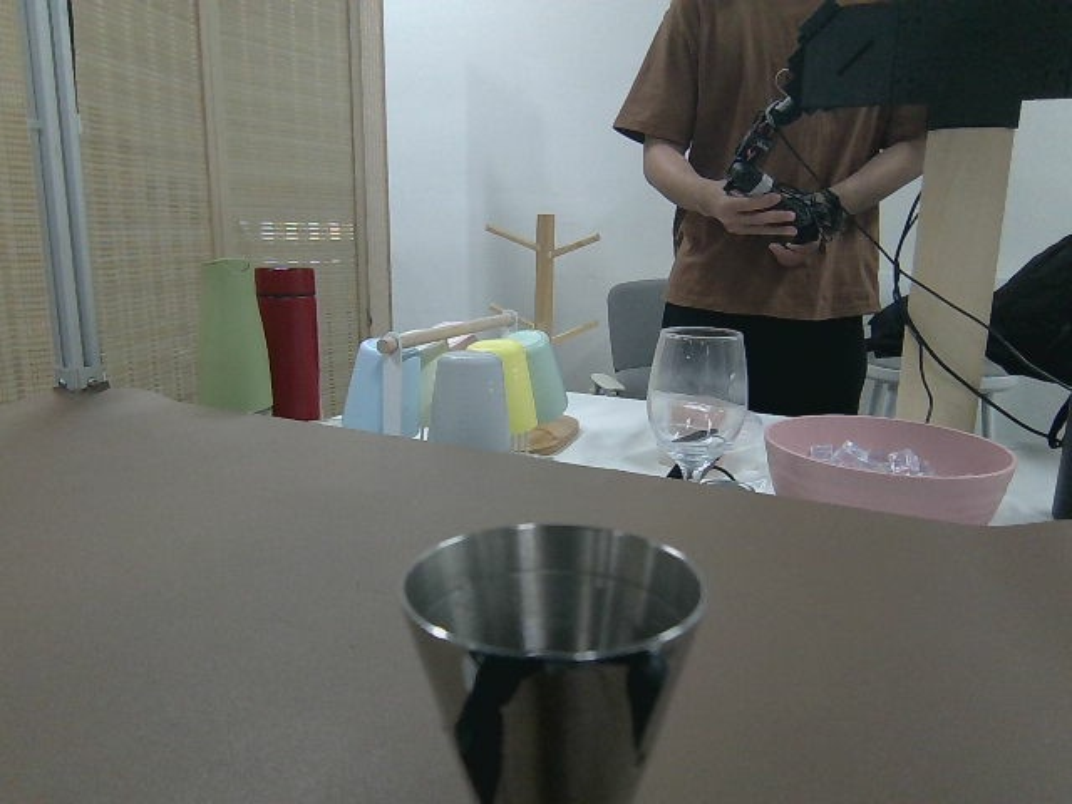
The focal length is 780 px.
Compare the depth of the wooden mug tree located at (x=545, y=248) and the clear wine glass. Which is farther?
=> the wooden mug tree
